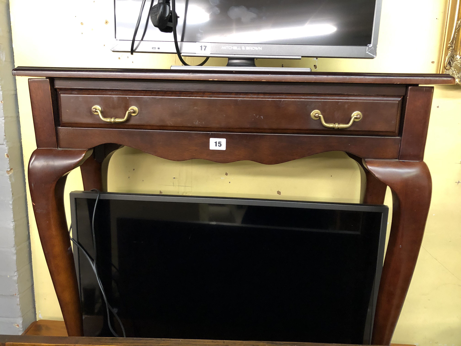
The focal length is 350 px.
Tell me the distance from the camera to the brass drawer handle at (336, 125). Report lengths in inches. Answer in a sentence.
The camera's distance to the brass drawer handle at (336, 125) comes out to 28.9 in.

I'd like the distance from the camera to the single drawer at (233, 112). Report lengths in inches. Answer in a sentence.
Along the camera's viewing axis, the single drawer at (233, 112) is 29.7 in out.

Tell me the distance from the viewpoint to the wooden table top edge at (235, 76). Report lengths in inches. Answer in a sentence.
The range from the camera to the wooden table top edge at (235, 76) is 28.4 in.

Say whether pixel (86, 287) sits closer to the lens than the cabriole leg at (55, 226) does. Answer yes or no.
No

